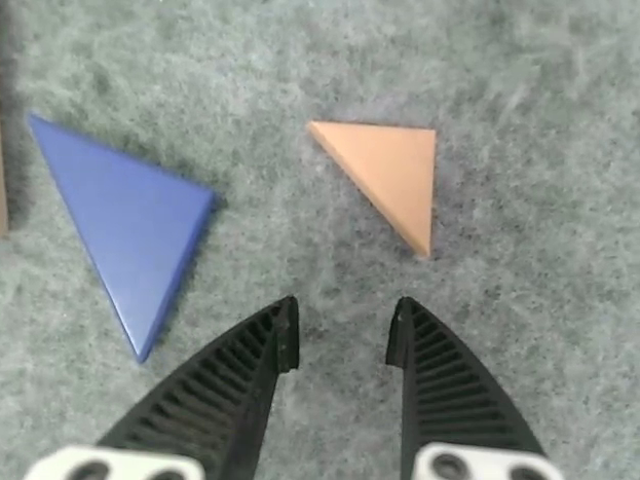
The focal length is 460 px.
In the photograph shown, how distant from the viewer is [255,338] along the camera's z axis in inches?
4.31

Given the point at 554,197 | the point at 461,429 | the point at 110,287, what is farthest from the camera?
the point at 554,197

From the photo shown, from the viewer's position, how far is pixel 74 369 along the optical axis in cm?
12.5

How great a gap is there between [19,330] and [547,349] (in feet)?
0.485

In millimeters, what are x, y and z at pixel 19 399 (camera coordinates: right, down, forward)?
(-79, 42, 123)

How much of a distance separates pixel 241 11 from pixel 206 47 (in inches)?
0.53

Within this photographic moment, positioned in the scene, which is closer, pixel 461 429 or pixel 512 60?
pixel 461 429

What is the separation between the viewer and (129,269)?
0.382ft

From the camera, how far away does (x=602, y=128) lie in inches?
5.38

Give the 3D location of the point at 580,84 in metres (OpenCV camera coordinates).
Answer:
(0.077, -0.046, 0.135)

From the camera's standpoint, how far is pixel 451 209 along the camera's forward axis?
0.133 metres

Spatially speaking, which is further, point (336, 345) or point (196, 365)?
point (336, 345)

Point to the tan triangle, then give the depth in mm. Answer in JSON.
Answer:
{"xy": [387, 177], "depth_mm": 122}

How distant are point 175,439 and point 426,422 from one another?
0.045m

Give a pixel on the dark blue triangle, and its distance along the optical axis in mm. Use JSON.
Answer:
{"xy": [129, 222], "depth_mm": 116}

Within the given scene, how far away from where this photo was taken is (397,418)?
0.441 feet

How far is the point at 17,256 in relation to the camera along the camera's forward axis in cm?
12.2

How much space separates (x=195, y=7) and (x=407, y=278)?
0.093 m

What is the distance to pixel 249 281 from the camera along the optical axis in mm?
128
